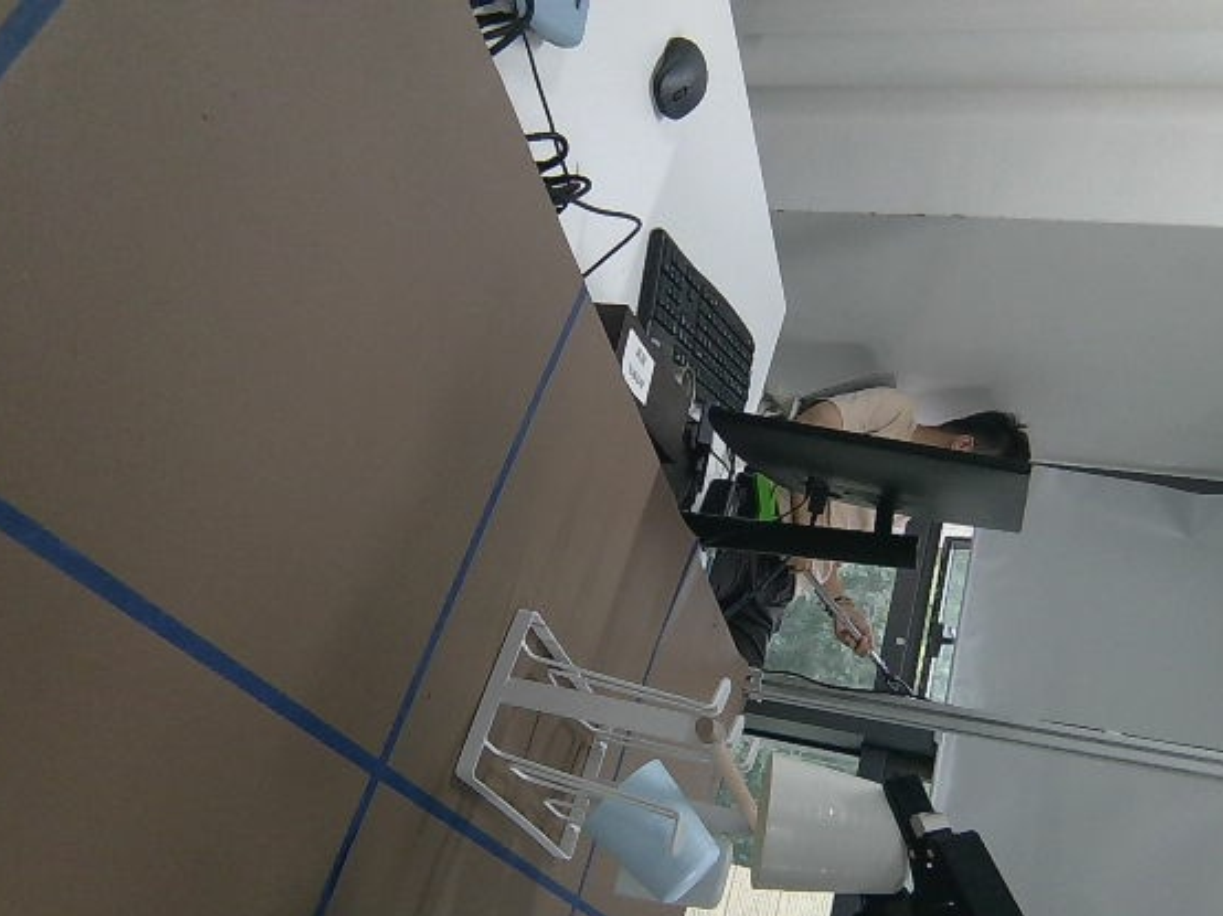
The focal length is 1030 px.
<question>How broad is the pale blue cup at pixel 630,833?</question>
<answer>about 8 centimeters</answer>
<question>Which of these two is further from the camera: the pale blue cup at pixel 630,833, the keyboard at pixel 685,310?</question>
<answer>the keyboard</answer>
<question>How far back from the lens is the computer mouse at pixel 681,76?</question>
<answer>about 114 centimeters</answer>
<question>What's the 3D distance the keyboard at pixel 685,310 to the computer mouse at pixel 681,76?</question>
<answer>about 27 centimeters</answer>
